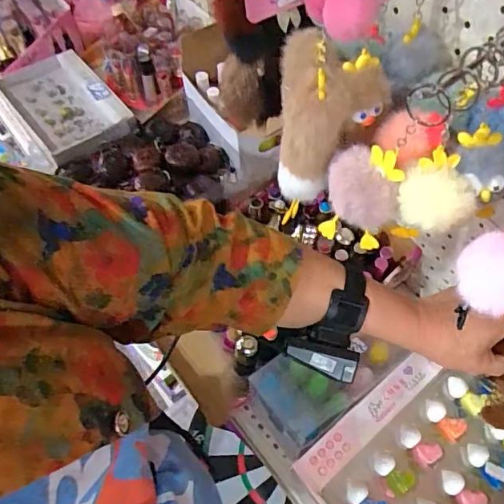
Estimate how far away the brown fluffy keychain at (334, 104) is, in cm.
40.6
